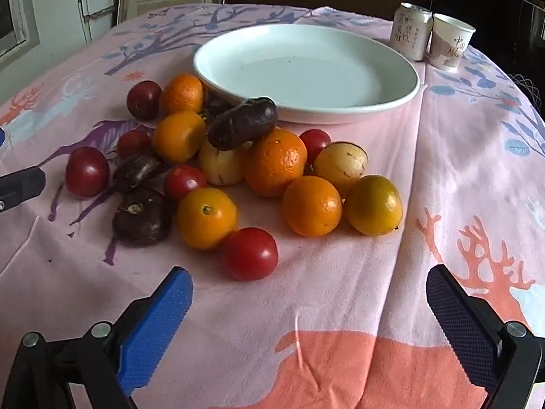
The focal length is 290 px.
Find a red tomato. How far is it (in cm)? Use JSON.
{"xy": [249, 252], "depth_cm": 14.7}
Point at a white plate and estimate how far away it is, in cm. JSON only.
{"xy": [308, 72], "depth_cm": 34.0}
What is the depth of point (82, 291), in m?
0.129
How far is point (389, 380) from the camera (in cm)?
12.1
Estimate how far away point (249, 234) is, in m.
0.152
